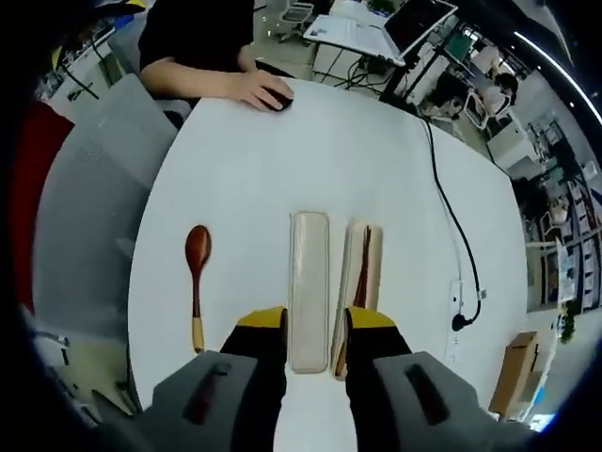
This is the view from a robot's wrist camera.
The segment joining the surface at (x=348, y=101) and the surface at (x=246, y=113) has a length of 242 millimetres.
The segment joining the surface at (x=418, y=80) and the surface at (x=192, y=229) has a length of 2037 millimetres.
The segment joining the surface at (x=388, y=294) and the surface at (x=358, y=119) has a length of 362 millimetres.
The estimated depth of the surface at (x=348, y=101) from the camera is 413 millimetres.
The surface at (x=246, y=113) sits 342 millimetres from the camera.
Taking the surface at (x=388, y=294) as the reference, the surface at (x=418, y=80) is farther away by 1010 millimetres.
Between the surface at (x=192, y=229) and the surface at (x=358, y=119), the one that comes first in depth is the surface at (x=192, y=229).
